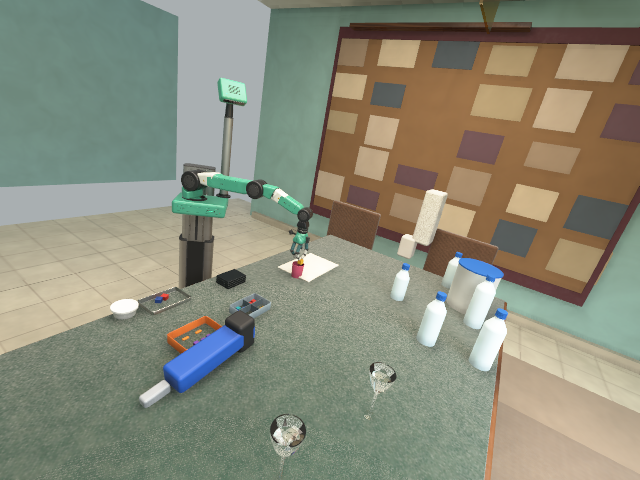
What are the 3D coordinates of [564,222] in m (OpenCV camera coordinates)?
(2.312, -0.165, 2.880)

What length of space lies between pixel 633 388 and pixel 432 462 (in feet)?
9.770

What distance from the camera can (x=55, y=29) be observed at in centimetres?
428.7

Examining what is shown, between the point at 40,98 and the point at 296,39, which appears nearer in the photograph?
the point at 296,39

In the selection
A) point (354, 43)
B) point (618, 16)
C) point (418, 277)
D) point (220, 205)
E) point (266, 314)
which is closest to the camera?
point (266, 314)

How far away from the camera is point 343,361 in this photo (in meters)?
1.181

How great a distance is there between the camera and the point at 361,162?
3.847m

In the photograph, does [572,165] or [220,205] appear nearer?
[220,205]

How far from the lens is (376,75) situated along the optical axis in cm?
354.0

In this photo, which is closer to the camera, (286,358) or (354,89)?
(286,358)

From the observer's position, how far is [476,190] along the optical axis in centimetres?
321.7

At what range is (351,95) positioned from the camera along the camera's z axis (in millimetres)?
3742

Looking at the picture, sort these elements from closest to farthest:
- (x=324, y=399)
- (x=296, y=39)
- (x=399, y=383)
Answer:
1. (x=324, y=399)
2. (x=399, y=383)
3. (x=296, y=39)

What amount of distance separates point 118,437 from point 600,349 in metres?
3.883

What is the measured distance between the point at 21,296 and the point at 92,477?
239.4 centimetres

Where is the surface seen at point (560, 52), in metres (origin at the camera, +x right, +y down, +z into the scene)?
(2.100, -1.637, 2.659)

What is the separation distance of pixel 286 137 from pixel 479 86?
252.4cm

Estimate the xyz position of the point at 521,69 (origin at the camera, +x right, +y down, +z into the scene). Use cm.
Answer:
(186.5, -157.8, 281.9)

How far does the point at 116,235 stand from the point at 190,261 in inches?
84.65

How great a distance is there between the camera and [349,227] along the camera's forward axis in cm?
280.3

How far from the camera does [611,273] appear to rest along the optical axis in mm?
2813

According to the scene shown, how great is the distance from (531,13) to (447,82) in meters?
0.825

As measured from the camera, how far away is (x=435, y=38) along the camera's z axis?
10.280 ft
